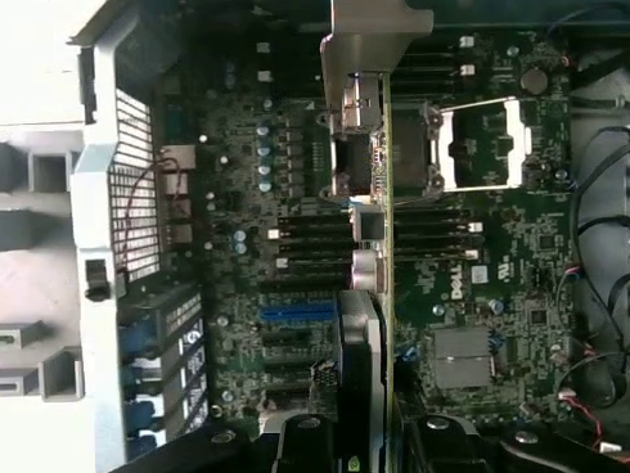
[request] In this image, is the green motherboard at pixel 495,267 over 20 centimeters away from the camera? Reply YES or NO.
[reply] YES
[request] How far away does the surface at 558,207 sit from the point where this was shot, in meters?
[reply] The depth is 0.381 meters.
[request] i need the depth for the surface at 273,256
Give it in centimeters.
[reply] Roughly 38.5 centimeters.
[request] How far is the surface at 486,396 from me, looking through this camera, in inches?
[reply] 15.3 inches or so.
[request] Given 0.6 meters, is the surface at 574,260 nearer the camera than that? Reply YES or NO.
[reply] YES
